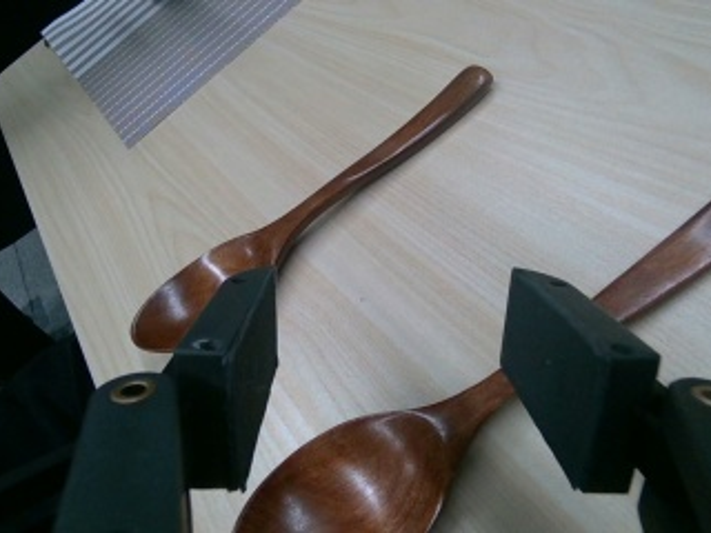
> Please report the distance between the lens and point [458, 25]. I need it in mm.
About 241 mm from the camera.
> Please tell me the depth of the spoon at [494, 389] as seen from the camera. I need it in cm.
Around 13.5 cm.
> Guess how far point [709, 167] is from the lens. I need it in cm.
Point [709, 167] sits about 15.6 cm away.
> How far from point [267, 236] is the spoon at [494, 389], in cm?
10.8 cm or so.
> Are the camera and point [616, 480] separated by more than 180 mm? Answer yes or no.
No.
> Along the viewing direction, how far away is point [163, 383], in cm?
Its depth is about 6.7 cm.
